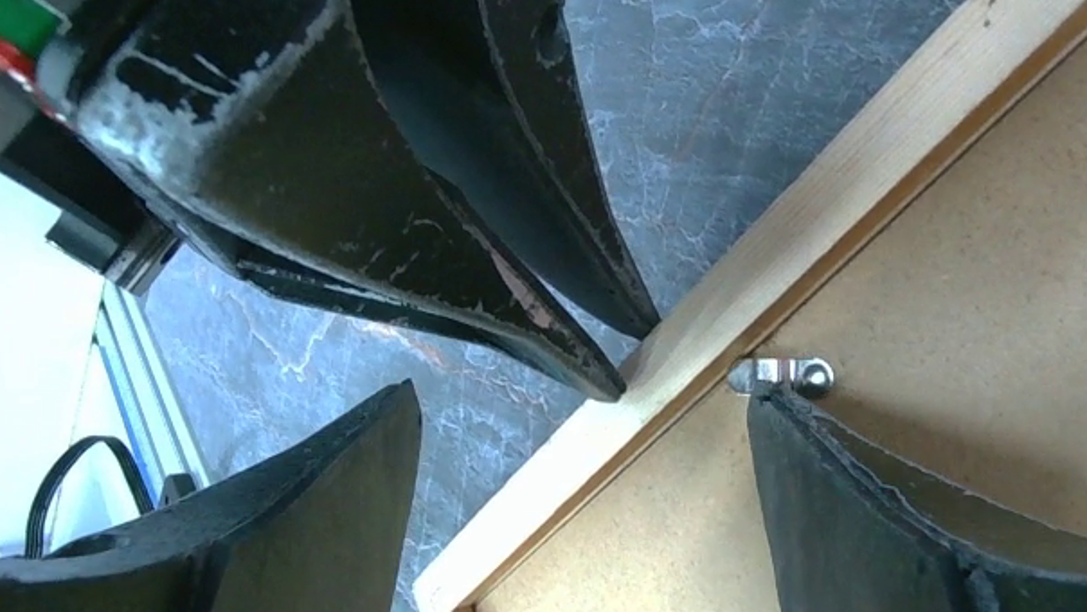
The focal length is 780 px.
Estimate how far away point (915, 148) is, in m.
0.13
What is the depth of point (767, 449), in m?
0.14
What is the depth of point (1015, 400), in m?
0.12
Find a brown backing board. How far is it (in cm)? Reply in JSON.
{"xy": [1086, 332], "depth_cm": 11.6}
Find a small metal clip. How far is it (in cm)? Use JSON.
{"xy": [799, 371], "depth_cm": 14.9}
